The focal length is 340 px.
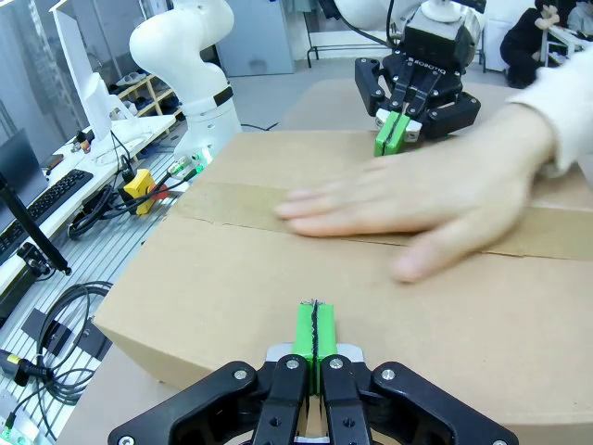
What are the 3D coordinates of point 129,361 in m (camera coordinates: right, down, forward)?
(-0.164, 0.127, 0.281)

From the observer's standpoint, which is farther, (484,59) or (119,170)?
(484,59)

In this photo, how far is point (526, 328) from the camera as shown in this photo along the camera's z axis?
0.137m

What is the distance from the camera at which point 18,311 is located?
554mm

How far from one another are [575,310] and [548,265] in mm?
34

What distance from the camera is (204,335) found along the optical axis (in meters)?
0.174

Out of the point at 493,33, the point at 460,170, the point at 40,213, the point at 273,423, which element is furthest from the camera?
the point at 493,33

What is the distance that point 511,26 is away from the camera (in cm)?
253.6

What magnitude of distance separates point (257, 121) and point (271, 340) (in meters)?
2.656

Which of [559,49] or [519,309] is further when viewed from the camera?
[559,49]

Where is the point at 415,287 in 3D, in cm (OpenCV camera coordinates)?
(6.4, 3.1, 17.1)

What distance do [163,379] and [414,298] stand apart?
20.7 cm

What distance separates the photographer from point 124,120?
98.3 cm

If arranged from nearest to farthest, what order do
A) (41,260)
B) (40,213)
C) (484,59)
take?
(41,260) < (40,213) < (484,59)

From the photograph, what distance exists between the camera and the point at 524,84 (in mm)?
2467

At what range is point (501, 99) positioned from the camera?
54.4cm

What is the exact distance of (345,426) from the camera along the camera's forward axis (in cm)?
7.3

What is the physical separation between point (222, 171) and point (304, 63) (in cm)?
395.1

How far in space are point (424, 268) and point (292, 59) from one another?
3774 millimetres

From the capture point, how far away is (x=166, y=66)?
1.702 feet

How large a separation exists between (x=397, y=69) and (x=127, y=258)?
595 mm

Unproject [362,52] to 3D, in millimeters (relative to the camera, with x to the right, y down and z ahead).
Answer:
(766, -2079, 3495)

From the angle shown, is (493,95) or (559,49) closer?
(493,95)
